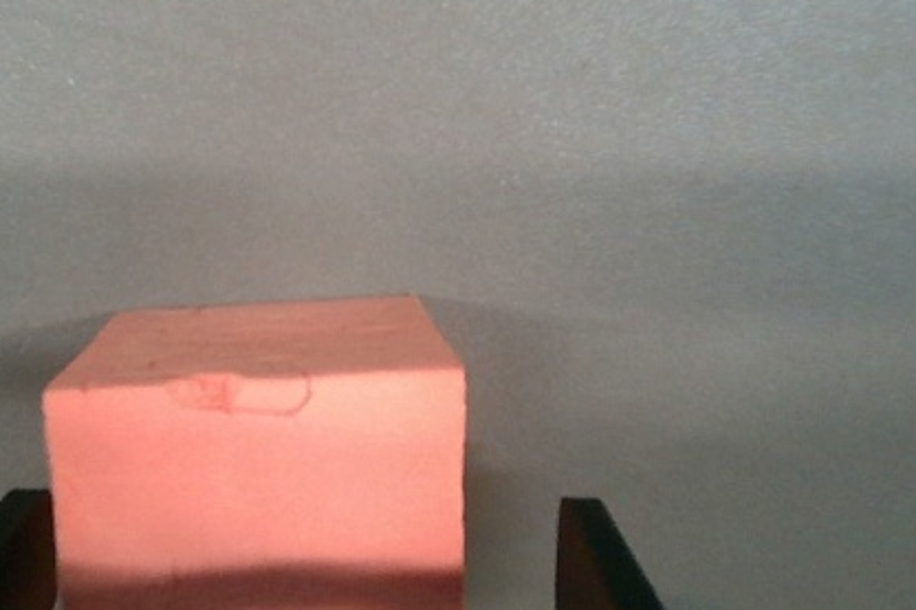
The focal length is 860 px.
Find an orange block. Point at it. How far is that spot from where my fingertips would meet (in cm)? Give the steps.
Where the fingertips would meet: pixel (307, 545), depth ≈ 16.4 cm
Orange block: pixel (258, 523), depth ≈ 12.0 cm
Ahead = object depth − fingertip depth = 12.0 − 16.4 = -4.4 cm
Right of the fingertips ≈ -0.4 cm
Down from the fingertips ≈ -2.0 cm
Distance = √(ahead² + right² + down²) = √((-4.4)² + (-0.4)² + (-2.0)²) = 4.8 cm
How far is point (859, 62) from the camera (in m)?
0.176
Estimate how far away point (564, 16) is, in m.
0.172
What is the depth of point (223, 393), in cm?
11.9
